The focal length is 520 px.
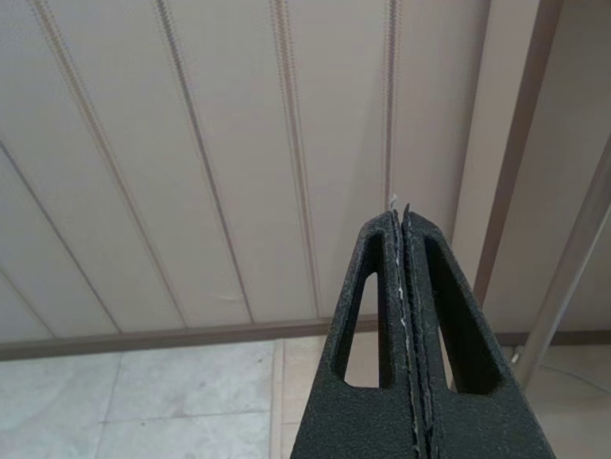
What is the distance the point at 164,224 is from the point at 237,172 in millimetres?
176

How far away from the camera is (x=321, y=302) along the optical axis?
997 mm

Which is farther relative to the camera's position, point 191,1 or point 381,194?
point 381,194

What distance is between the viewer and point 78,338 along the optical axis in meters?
1.120

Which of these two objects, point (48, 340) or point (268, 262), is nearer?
point (268, 262)

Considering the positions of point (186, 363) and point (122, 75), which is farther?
point (186, 363)

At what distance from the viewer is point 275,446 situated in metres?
0.877

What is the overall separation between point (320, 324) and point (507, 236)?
42.1cm

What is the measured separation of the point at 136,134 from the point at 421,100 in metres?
0.383

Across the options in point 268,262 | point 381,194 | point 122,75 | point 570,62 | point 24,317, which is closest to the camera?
point 570,62

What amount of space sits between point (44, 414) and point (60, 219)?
1.312ft

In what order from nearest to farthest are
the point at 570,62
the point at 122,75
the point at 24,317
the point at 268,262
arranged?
1. the point at 570,62
2. the point at 122,75
3. the point at 268,262
4. the point at 24,317

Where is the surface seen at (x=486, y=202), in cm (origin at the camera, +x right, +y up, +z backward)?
(22.2, 3.2, -61.1)

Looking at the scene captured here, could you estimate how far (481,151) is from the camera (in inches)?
24.53

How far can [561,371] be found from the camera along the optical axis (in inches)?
36.22

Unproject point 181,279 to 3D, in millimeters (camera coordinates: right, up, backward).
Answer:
(-223, -93, -966)

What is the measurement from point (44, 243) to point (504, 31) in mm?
782

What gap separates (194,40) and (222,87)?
0.066 meters

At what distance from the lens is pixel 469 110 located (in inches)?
25.90

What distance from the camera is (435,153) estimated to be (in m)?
0.714

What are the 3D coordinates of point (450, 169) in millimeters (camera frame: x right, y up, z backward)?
(212, 86, -734)

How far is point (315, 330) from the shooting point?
1.021m

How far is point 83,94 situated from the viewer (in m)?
0.682
